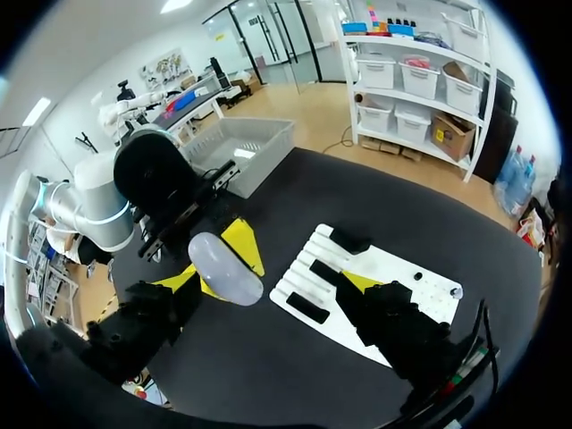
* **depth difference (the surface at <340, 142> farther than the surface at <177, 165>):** 150 cm
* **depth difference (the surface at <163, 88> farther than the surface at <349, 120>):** 112 cm
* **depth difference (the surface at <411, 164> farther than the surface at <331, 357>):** 104 cm
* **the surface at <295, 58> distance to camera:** 259 cm
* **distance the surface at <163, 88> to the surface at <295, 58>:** 283 cm
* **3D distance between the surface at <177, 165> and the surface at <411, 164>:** 167 cm
